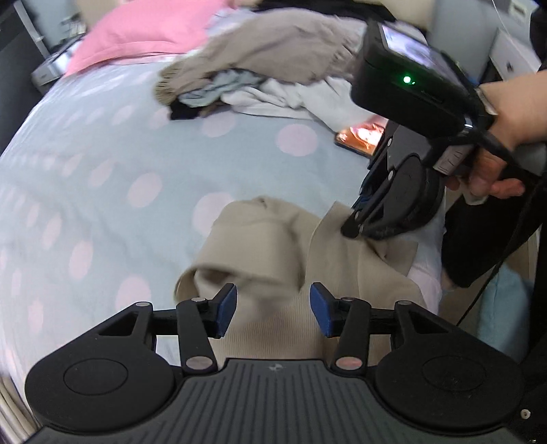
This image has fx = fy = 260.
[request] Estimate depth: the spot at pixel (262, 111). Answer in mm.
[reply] about 420 mm
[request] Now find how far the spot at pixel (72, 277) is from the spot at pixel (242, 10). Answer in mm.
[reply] about 1074 mm
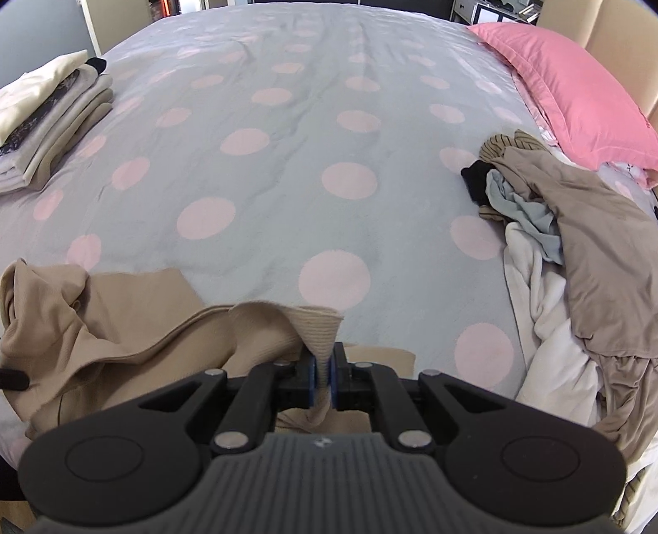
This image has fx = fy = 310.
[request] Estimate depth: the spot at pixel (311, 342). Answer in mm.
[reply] about 117 mm
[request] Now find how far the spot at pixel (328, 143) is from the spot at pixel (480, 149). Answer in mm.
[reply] about 259 mm
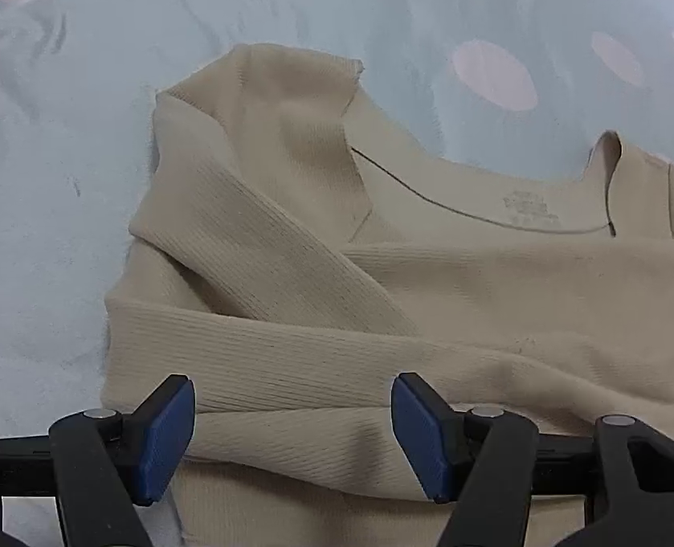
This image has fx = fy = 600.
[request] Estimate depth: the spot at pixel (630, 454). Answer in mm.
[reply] about 88 mm
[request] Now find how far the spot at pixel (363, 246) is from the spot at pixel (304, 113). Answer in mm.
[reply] about 73 mm
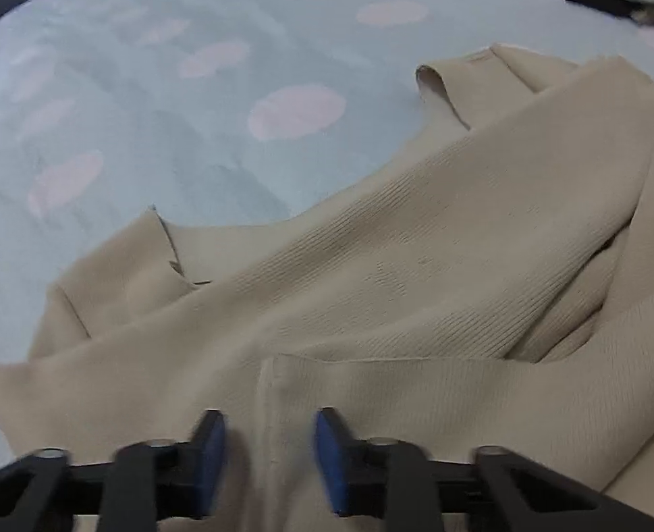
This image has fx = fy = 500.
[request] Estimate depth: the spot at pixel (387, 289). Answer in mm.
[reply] about 207 mm
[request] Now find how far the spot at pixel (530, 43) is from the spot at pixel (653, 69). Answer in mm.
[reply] about 110 mm
